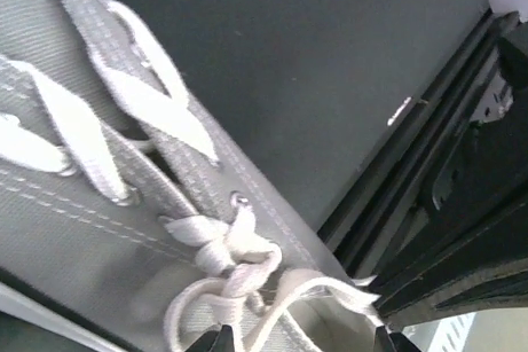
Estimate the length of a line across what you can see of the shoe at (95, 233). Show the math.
Actual span ~ 7.6 cm
Edge pixels: (4, 311), (220, 128)
Span in the image = sqrt((220 - 4)**2 + (311 - 128)**2) = 283 px
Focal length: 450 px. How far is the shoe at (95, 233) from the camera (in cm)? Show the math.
Depth = focal length * actual span / span in the image = 450 * 7.6 / 283 = 12.1 cm
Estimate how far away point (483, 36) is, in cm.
49.4
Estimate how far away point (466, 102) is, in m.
0.396
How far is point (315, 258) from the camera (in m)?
0.140
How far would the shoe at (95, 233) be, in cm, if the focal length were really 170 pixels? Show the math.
Depth = focal length * actual span / span in the image = 170 * 7.6 / 283 = 4.6 cm
